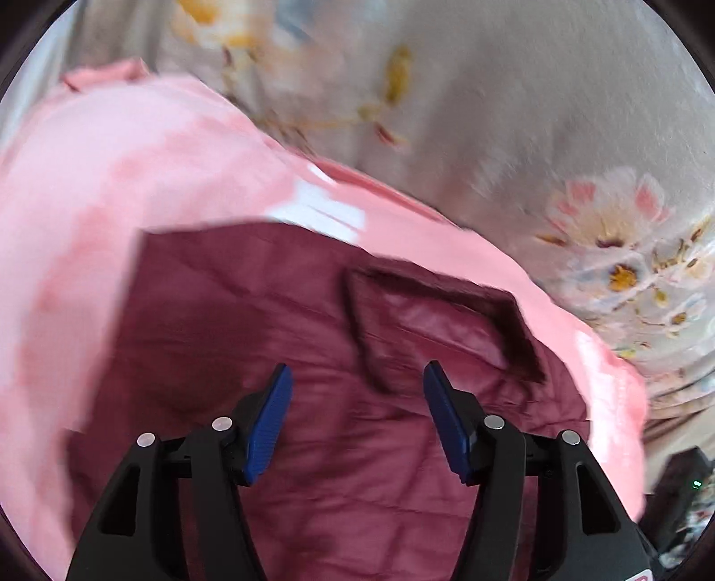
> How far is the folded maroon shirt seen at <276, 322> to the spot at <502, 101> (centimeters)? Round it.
approximately 29 cm
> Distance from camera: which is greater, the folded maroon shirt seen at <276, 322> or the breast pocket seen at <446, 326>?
the breast pocket
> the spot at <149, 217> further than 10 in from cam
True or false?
false
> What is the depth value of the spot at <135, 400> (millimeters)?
approximately 112 mm
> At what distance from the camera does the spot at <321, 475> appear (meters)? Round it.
approximately 0.15 m
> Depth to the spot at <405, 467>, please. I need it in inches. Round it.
approximately 7 in
